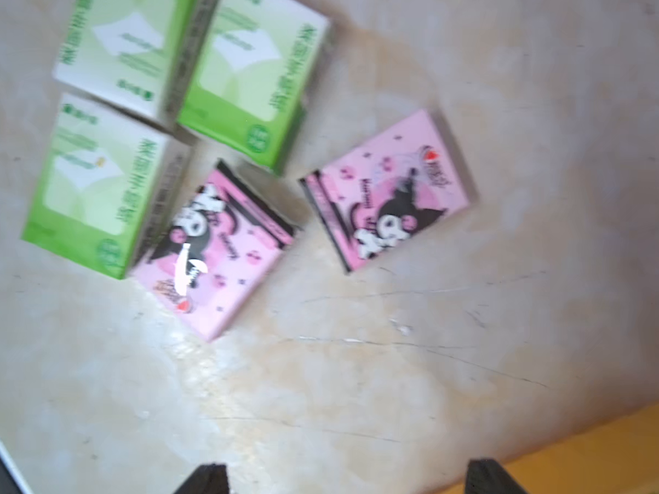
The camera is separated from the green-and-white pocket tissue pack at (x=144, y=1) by seventeen centimetres.
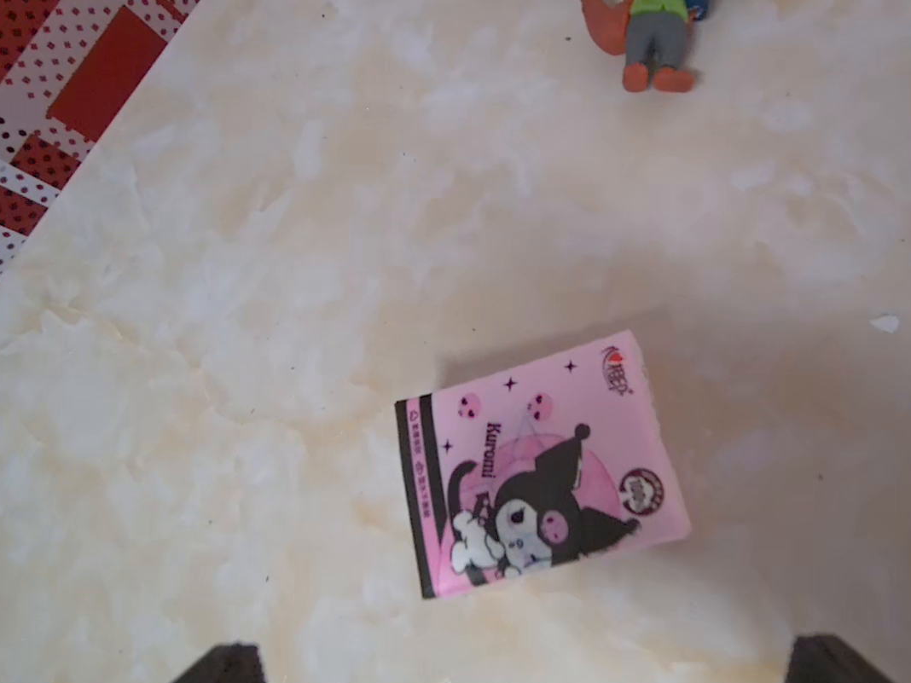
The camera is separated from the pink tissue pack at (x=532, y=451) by sixteen centimetres.
